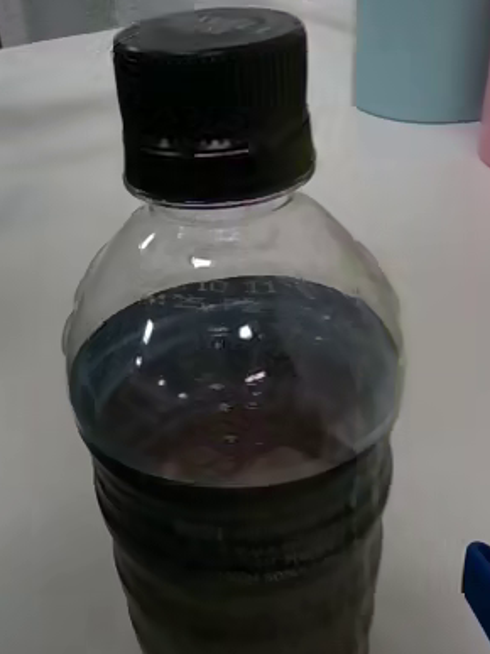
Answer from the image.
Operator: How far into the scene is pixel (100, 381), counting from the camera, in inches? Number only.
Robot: 4.6
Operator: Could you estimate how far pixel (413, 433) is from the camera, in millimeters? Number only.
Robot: 290
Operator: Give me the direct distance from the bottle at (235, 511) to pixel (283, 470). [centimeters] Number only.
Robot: 1.2
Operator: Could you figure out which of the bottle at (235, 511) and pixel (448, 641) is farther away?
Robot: pixel (448, 641)
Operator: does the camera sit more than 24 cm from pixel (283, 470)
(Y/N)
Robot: N
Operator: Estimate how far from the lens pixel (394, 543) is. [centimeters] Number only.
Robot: 24.3
